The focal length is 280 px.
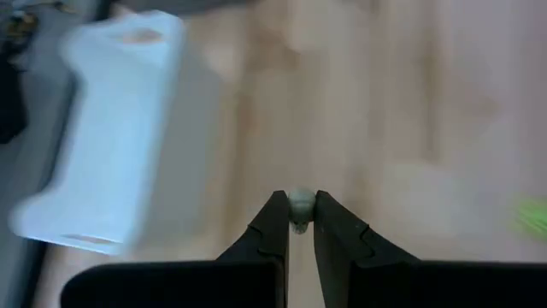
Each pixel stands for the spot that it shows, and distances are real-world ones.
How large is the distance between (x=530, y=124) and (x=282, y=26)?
0.221 meters

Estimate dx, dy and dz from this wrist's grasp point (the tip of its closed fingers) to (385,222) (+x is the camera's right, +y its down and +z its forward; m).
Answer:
(0.071, 0.030, 0.097)

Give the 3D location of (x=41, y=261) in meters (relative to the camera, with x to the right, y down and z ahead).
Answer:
(-0.273, 0.122, 0.319)

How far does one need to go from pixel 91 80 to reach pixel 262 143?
0.191 meters

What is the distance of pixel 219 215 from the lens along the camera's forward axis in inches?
10.12

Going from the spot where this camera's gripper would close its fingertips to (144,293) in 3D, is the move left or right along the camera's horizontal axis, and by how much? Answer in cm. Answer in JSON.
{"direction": "left", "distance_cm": 2.7}

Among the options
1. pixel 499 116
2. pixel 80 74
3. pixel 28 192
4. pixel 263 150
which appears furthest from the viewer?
pixel 28 192

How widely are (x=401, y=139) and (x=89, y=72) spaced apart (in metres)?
0.304

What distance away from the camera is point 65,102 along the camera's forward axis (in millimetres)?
353

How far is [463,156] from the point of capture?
7.80 inches

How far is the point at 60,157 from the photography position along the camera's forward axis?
0.331 meters

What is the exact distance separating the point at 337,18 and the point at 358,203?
17.3 centimetres

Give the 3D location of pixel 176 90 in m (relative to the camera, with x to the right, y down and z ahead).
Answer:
(-0.079, -0.053, 0.220)

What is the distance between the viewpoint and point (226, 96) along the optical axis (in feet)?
0.937

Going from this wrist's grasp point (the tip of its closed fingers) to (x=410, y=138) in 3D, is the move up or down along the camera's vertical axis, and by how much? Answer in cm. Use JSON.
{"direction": "up", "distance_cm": 3.3}

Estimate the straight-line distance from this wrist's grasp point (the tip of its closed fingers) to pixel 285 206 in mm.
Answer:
20

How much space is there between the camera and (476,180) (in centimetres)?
19.2

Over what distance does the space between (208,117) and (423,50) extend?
19.8 centimetres

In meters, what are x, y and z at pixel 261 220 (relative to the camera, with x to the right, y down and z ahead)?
(-0.004, 0.018, 0.079)

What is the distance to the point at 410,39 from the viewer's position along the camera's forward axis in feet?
0.758

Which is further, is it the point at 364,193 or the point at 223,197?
the point at 223,197

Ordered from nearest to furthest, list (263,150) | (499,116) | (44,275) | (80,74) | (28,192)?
(499,116) → (263,150) → (80,74) → (44,275) → (28,192)

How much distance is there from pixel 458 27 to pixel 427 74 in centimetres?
4.5

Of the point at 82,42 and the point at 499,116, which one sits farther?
the point at 82,42

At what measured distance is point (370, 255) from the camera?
61mm

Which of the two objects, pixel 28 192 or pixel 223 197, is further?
pixel 28 192

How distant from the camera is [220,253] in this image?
0.248 m
